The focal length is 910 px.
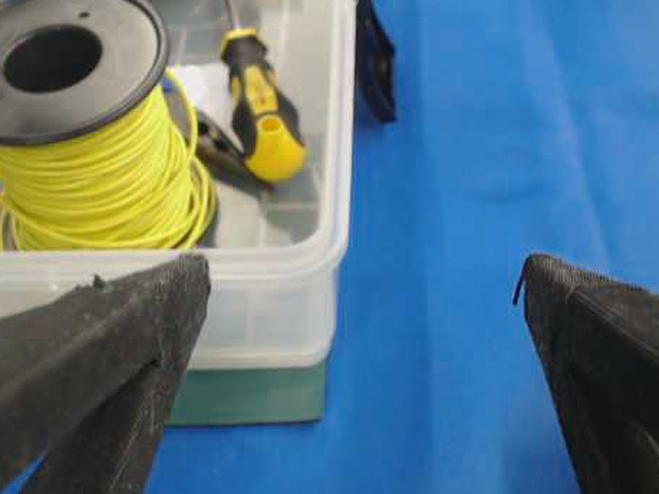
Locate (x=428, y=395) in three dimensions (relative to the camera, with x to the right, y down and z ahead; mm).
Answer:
(35, 53, 323)

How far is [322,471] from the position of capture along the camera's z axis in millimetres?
308

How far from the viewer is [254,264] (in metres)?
0.274

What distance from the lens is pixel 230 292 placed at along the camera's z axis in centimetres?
28.6

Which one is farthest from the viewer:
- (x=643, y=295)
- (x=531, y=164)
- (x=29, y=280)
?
(x=531, y=164)

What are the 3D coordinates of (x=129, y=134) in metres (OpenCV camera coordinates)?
(-0.066, -0.038, 0.306)

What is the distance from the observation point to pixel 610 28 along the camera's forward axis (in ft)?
1.441

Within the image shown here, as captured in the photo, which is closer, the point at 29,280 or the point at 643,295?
the point at 643,295

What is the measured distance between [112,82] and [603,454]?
0.218 m

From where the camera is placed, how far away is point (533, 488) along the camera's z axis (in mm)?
300

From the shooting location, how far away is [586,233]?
36.3 centimetres

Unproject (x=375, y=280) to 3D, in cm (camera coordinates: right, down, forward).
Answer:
(1.8, 1.3, 35.5)

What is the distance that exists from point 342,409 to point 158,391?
184mm

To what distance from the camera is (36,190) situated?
31.1 cm

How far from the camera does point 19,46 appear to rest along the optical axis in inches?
12.32

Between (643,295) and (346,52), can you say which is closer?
(643,295)

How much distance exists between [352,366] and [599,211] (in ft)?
0.403

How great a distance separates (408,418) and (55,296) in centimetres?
12.5

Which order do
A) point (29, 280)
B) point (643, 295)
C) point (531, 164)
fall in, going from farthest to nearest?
point (531, 164) → point (29, 280) → point (643, 295)

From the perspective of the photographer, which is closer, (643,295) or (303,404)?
(643,295)

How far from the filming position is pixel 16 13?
12.66 inches

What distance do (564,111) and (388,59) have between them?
0.276 feet

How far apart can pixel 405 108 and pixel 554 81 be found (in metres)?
0.071
